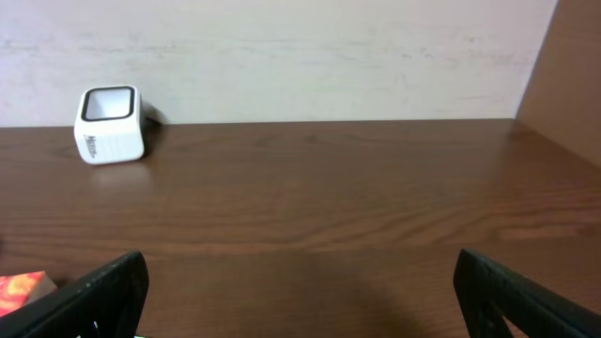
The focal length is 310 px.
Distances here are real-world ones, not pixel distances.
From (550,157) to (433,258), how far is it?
1.211 feet

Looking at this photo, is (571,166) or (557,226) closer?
(557,226)

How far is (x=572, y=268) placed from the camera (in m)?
0.308

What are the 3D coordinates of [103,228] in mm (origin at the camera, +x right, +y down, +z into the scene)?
(-220, 69, 343)

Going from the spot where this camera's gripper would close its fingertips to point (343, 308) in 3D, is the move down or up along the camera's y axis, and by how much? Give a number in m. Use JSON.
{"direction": "down", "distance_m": 0.088}

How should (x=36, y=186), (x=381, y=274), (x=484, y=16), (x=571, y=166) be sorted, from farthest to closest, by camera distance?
(x=484, y=16), (x=571, y=166), (x=36, y=186), (x=381, y=274)

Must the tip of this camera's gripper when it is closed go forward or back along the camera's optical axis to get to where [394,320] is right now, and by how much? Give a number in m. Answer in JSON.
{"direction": "forward", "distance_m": 0.160}

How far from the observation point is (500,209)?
1.278 feet

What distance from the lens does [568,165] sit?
0.490 meters

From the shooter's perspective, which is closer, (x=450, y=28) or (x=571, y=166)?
(x=571, y=166)

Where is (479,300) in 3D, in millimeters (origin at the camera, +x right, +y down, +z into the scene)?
(50, 37, 83)

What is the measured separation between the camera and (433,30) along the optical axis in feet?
1.820

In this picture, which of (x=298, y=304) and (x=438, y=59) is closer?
(x=298, y=304)

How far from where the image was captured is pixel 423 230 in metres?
0.353

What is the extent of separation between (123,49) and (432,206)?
55.4 centimetres

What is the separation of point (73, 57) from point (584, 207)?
31.89 inches

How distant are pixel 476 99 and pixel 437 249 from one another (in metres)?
0.445

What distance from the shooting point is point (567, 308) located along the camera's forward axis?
0.207ft

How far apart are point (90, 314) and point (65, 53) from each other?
2.017 ft

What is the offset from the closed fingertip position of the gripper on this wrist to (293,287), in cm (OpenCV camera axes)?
(-0.4, 7.6, 18.6)

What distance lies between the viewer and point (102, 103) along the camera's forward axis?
1.538 feet

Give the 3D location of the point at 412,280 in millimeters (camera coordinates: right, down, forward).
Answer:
(110, 108, 291)

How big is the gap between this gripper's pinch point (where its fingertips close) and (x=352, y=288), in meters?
0.208

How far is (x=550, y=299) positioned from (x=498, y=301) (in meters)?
0.012

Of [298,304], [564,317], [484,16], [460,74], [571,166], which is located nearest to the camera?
[564,317]

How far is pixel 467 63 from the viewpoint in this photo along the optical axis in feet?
1.941

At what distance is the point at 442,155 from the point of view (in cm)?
51.1
